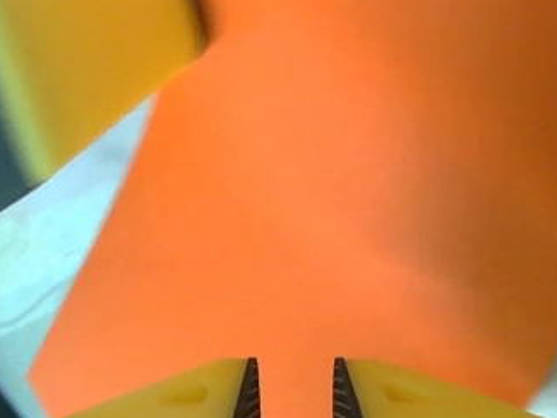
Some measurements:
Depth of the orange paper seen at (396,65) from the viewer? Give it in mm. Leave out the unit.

94

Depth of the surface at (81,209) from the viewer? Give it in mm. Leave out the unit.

208

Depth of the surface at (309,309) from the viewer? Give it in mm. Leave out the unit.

133

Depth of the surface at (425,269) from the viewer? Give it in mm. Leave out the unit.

105

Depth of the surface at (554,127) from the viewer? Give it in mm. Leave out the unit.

80

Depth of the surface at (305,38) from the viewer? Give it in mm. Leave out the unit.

106

